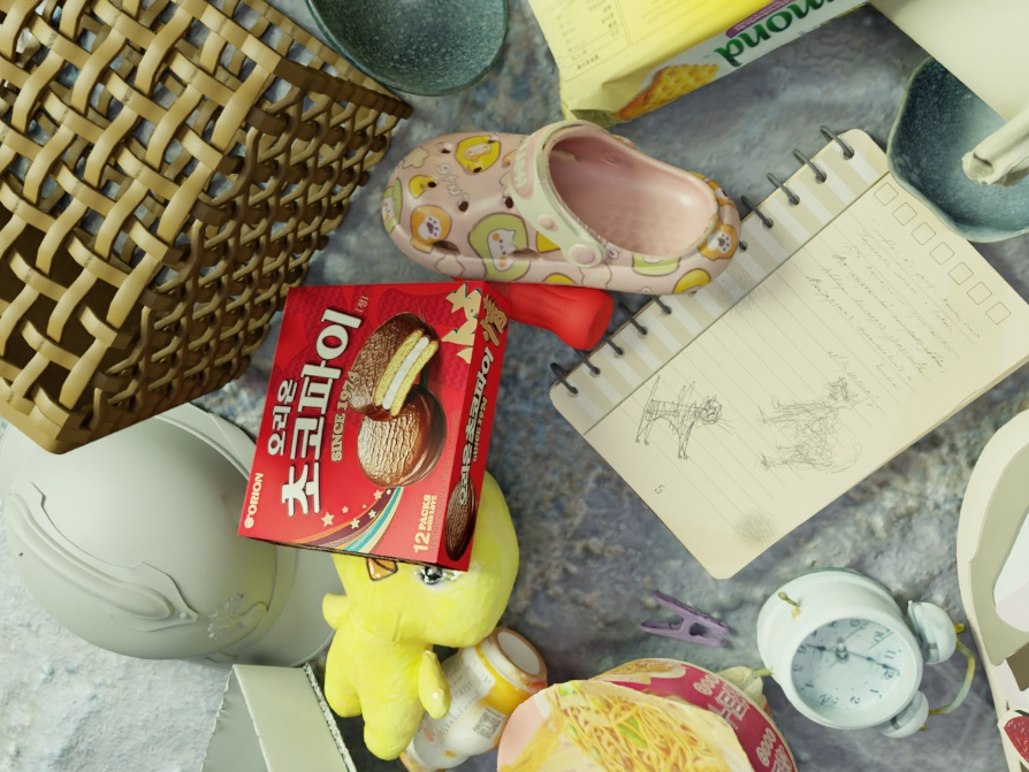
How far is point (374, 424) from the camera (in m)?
0.583
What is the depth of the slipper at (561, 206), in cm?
57.0
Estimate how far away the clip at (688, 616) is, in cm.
64.9
